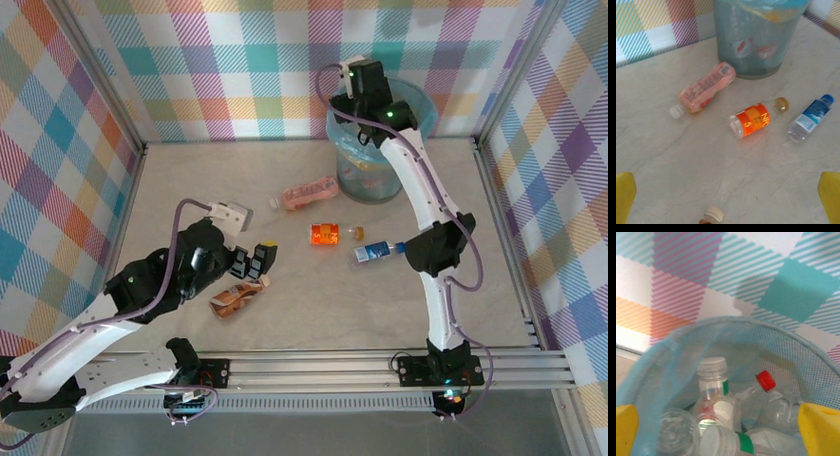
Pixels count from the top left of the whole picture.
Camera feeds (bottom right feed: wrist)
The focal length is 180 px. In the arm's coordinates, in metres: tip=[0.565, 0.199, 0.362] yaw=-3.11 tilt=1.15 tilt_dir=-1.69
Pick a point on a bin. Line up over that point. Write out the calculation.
Bin: pixel (660, 362)
Spot straight below the gripper: (679, 450)
Error right in the picture ≈ -0.033 m
Error up in the picture ≈ 0.058 m
Picture right, in the arm's axes = (cos(yaw), sin(yaw)) = (cos(-3.11), sin(-3.11)) = (-1.000, -0.032)
Picture up, in the arm's axes = (-sin(yaw), cos(yaw)) = (0.032, -1.000)
Move = error right × picture right + error up × picture up = -0.033 × (-1.000, -0.032) + 0.058 × (0.032, -1.000) = (0.035, -0.057) m
New position = tip + move = (0.565, 0.199) + (0.035, -0.057) = (0.600, 0.142) m
Length of the move = √(0.035² + (-0.057)²) = 0.067 m
Already lined up (within 0.02 m)? 0.067 ≥ 0.02, so no
